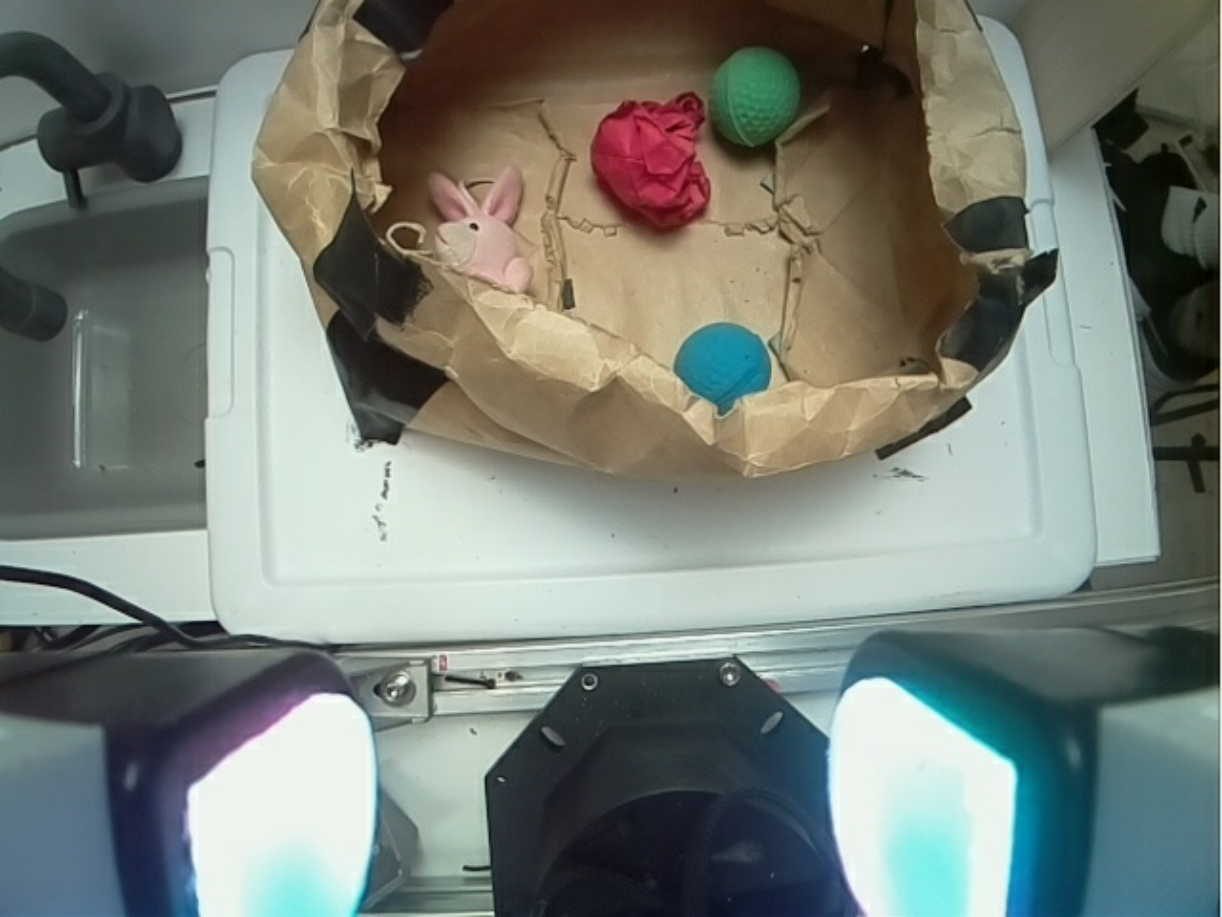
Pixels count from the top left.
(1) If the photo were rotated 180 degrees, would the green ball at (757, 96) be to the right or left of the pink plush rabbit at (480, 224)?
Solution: left
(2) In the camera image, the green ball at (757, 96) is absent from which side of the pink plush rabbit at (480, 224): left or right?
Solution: left
